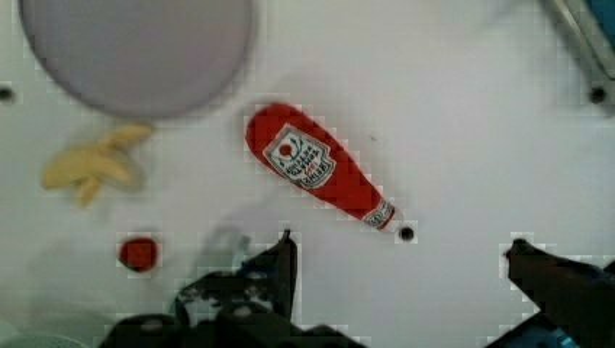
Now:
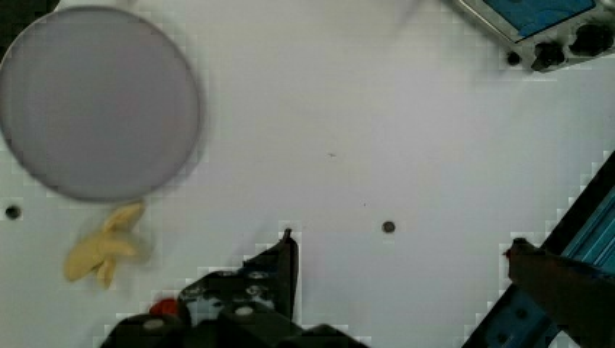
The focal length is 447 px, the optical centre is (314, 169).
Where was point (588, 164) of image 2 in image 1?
hidden
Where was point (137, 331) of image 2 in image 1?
on the gripper
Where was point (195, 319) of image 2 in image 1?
on the gripper
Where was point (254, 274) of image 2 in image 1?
on the gripper
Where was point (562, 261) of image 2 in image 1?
on the gripper
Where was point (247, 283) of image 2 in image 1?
on the gripper
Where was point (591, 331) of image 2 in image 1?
on the gripper
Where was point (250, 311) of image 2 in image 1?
on the gripper
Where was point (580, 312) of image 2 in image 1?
on the gripper
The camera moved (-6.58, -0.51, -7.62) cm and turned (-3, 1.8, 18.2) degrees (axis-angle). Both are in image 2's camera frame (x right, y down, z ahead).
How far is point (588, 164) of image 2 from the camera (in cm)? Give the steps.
In image 1: hidden, so can't triangulate
Depth ~ 42.9 cm
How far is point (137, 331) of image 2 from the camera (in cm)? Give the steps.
In image 1: it moves with the camera, so can't triangulate
Depth ~ 9.3 cm
